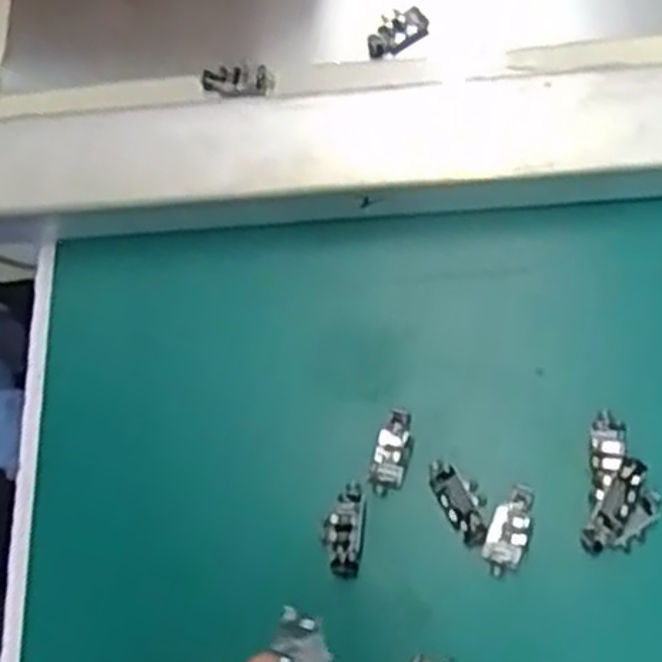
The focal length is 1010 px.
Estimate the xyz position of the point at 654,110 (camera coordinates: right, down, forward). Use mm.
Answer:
(104, -71, 313)

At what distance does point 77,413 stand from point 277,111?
127mm

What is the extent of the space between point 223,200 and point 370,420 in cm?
8.7

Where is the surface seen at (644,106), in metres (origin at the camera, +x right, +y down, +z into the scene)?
(0.100, -0.072, 0.313)

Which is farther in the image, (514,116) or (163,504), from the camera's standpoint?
(163,504)

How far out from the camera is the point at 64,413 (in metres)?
0.366

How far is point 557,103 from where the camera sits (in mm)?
319

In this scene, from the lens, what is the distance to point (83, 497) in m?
0.372

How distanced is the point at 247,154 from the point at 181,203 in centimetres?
2.7

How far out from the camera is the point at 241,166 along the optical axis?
0.334m

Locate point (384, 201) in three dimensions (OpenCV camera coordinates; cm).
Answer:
(1.8, -4.3, 33.0)

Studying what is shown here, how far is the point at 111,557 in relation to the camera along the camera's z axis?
37.3cm

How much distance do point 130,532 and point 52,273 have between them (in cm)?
9.6

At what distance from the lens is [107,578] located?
37.3 cm

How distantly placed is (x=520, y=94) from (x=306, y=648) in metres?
0.189

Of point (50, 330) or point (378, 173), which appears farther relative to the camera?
point (50, 330)

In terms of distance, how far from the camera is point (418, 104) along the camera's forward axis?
1.079 feet

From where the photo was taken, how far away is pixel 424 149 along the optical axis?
0.324 m

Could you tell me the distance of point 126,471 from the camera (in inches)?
14.47

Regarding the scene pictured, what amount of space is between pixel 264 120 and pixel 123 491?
0.459ft

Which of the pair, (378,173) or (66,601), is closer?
(378,173)
